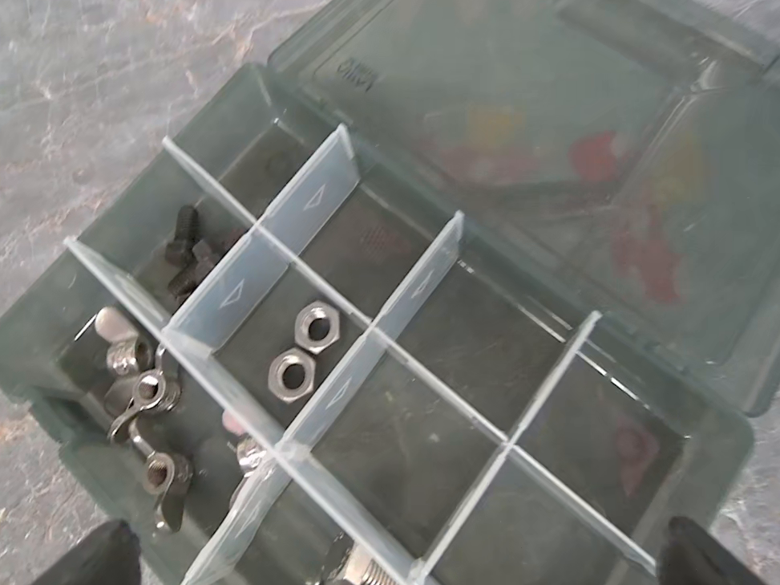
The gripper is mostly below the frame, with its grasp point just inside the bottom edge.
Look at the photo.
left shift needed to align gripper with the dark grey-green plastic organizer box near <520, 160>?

nope

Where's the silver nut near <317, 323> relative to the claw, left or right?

left

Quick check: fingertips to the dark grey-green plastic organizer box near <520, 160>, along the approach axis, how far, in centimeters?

approximately 24.2 cm

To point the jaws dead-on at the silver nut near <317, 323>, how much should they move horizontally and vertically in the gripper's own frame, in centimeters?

left: 4.1 cm / down: 7.6 cm

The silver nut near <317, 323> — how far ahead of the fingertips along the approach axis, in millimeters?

approximately 183 mm

